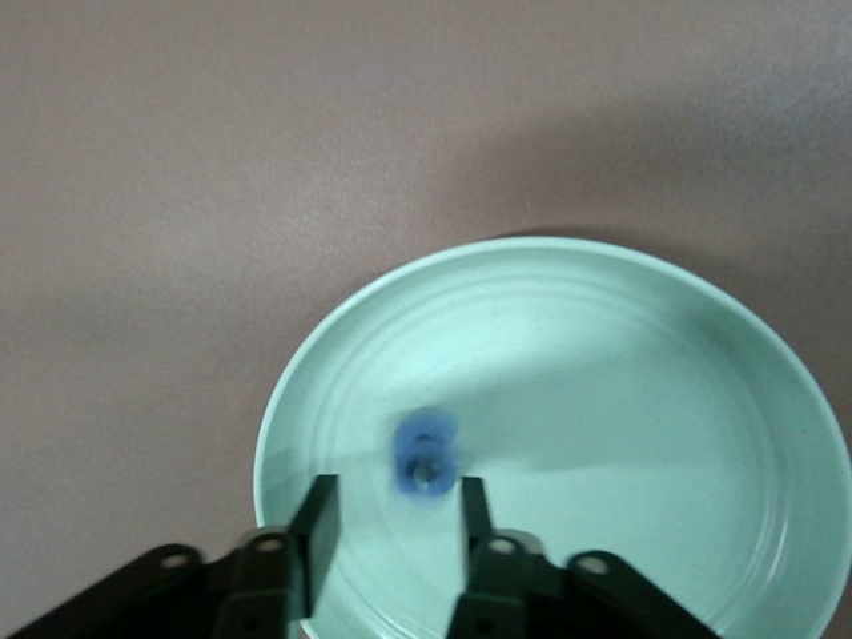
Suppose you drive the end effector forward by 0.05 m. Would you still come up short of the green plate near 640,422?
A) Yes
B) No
B
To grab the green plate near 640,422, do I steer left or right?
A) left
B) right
B
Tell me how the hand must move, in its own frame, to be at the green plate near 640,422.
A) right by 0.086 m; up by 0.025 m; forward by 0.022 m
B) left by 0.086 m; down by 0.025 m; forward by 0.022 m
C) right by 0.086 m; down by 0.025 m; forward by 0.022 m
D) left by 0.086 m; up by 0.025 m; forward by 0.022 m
A
